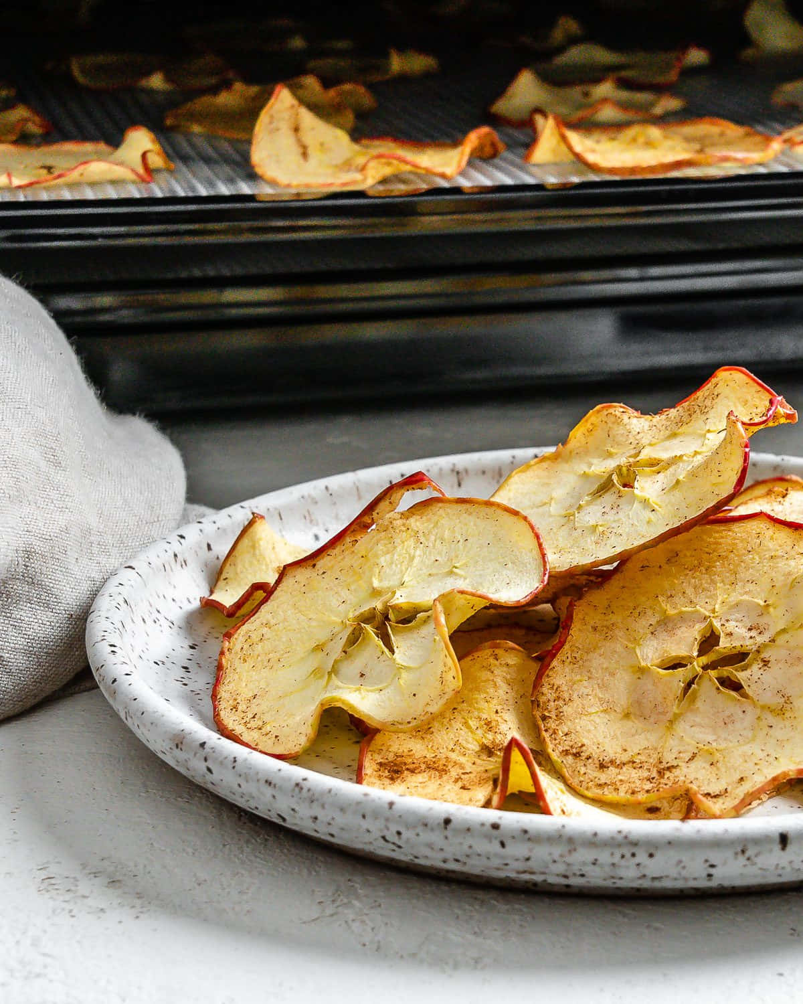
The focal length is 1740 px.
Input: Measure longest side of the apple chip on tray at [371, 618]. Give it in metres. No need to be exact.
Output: ~0.07 m.
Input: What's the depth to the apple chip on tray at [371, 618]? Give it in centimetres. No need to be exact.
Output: ~31 cm.
